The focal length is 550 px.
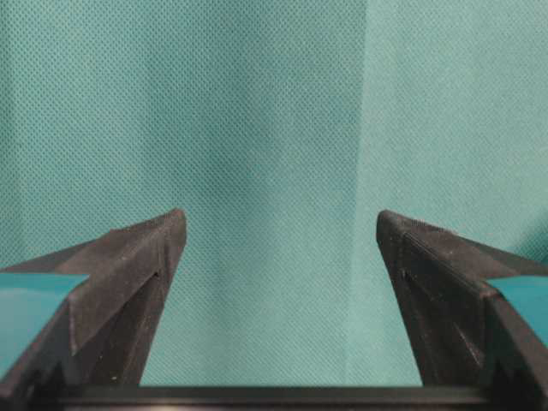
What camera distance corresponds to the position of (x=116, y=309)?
11.5cm

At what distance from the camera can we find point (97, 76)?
0.191 meters

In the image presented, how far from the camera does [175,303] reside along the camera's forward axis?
8.23 inches

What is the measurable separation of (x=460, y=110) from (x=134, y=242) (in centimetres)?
13.8

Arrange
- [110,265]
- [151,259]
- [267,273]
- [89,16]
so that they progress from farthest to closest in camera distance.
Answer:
[267,273]
[89,16]
[151,259]
[110,265]

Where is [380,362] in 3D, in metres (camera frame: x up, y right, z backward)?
(-0.065, 0.047, -0.221)

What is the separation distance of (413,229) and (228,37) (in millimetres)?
100

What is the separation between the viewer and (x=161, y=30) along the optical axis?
191 mm

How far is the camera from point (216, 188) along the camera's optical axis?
20.3 cm

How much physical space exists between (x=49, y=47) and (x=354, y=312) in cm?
15.0

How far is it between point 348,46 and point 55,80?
10.5 centimetres

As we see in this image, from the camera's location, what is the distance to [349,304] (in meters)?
0.216

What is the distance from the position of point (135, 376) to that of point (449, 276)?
7.6cm

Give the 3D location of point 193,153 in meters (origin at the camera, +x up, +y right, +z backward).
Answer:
(0.018, -0.026, -0.200)

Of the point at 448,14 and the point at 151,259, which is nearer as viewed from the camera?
the point at 151,259

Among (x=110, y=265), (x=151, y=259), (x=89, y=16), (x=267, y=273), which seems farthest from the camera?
(x=267, y=273)

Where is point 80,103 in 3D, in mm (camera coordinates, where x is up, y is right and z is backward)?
(35, -65, -192)

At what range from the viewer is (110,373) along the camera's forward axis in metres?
0.124

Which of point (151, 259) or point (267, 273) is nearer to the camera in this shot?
point (151, 259)

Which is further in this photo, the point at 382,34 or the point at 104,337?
the point at 382,34

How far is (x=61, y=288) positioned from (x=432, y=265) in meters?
0.076

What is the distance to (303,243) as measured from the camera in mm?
210

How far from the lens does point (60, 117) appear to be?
193 mm
